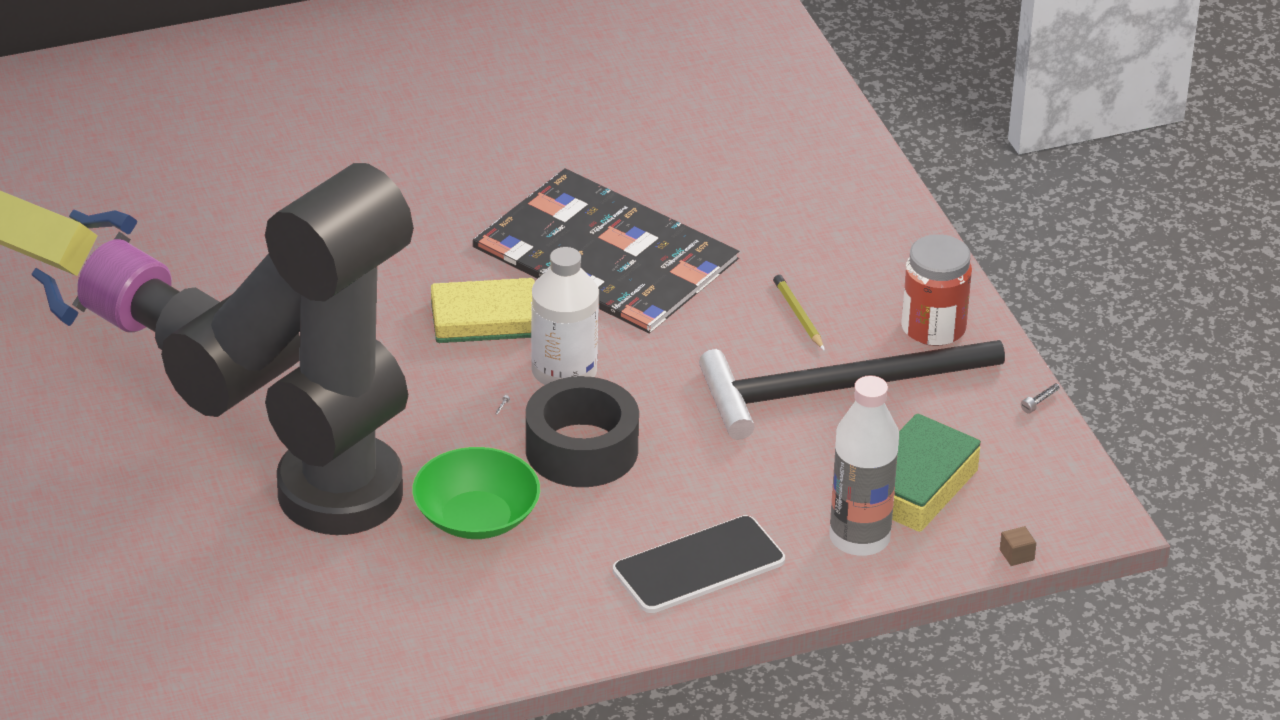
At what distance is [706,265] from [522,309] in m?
0.211

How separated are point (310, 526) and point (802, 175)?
0.759 meters

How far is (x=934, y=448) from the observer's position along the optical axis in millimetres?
3853

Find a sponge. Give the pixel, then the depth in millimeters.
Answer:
(930,469), 3829 millimeters

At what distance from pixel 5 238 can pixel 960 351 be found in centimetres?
96.3

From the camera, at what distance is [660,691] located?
478.8cm

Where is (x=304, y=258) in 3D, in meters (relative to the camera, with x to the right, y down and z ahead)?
(-0.303, -0.092, 3.591)

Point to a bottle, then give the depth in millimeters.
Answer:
[864,472], 3722 millimeters

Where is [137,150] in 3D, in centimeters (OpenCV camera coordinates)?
(-53.9, -22.5, 425.9)

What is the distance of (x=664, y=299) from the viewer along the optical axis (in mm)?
4066

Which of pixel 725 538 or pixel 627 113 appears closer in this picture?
pixel 725 538

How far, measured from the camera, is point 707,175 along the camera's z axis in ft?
13.932

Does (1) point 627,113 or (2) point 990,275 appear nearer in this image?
(1) point 627,113

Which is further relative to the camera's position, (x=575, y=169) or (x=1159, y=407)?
(x=1159, y=407)

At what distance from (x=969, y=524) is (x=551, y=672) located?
0.452 metres

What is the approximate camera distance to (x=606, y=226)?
4.157 meters

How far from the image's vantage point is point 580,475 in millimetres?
3846

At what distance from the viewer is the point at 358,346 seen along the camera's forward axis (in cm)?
367.8

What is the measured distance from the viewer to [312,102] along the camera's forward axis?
433.3 centimetres
